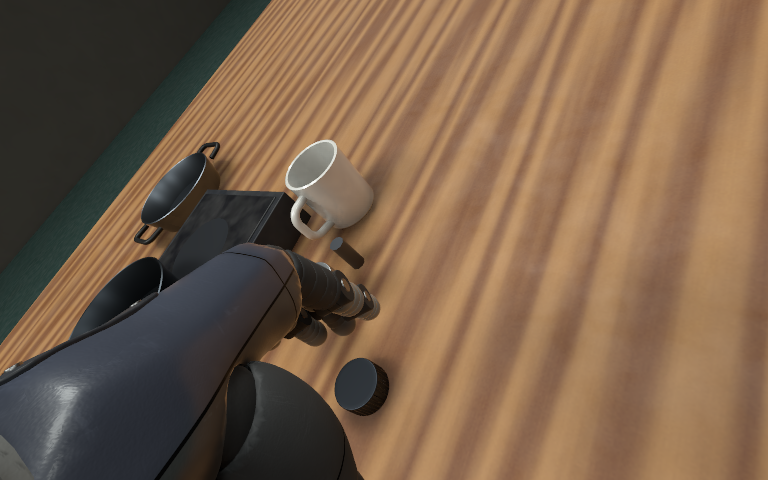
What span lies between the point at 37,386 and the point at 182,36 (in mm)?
7594

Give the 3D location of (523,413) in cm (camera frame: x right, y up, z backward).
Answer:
(10.6, -13.2, -31.3)

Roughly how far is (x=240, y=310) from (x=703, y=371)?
306mm

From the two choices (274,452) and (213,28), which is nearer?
(274,452)

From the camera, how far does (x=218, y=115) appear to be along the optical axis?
3.545 feet

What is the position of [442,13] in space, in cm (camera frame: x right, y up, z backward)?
(10.4, 40.4, -73.4)

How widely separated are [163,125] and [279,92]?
14.971ft

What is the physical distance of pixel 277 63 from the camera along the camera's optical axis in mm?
1059

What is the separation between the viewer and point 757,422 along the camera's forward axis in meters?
0.24

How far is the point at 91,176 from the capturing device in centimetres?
523.9

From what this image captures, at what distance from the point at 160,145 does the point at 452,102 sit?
3.246 feet

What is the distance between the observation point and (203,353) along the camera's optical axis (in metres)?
0.09

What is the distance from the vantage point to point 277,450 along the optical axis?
89mm

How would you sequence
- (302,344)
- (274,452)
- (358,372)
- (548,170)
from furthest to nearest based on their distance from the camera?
(302,344) > (548,170) > (358,372) > (274,452)

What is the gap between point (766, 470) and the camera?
23.2cm

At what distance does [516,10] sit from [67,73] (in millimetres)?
6562

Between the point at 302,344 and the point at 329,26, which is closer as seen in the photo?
the point at 302,344

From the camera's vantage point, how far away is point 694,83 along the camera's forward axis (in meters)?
0.39

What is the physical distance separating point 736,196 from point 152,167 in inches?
48.65

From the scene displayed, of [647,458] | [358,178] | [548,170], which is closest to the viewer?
[647,458]

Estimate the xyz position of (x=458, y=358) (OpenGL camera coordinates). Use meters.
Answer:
(0.066, -0.105, -0.365)

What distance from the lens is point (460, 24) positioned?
68.0 cm
